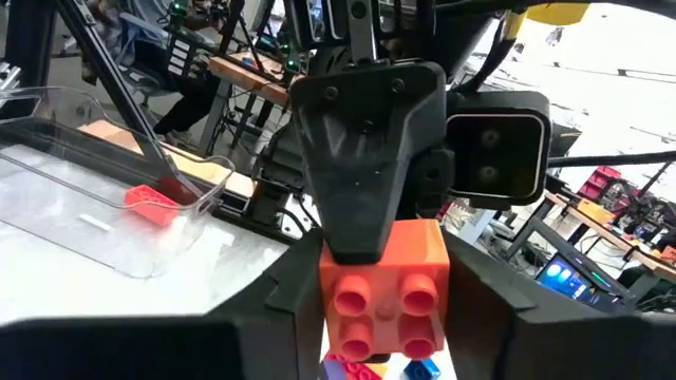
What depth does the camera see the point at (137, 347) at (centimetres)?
Approximately 3.4 cm

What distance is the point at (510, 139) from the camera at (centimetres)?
Approximately 16.2 cm

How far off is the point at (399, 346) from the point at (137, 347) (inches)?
Approximately 2.8 in

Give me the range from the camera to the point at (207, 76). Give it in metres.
Approximately 1.825 m

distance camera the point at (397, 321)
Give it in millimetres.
Approximately 89 mm

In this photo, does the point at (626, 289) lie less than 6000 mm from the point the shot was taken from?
Yep

